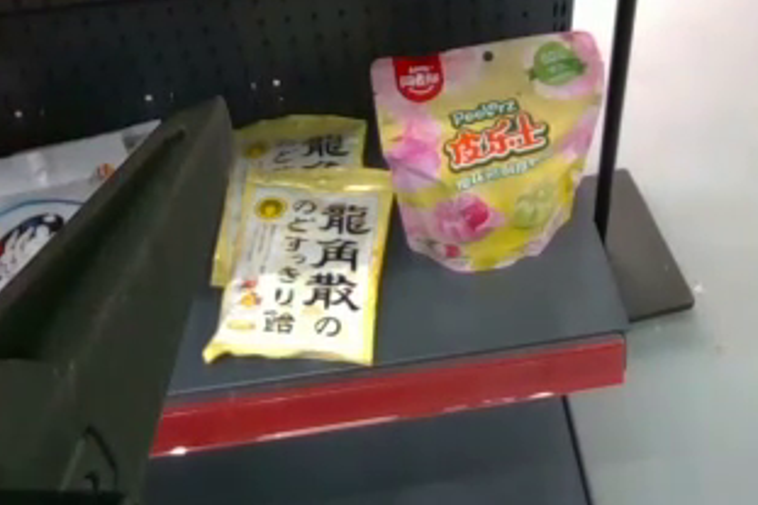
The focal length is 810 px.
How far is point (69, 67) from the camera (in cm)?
73.7
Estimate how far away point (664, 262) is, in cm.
132.8
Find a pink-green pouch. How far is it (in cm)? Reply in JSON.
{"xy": [481, 152], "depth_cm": 62.2}
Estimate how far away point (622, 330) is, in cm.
66.5
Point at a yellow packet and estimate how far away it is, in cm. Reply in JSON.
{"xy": [305, 264], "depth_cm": 67.2}
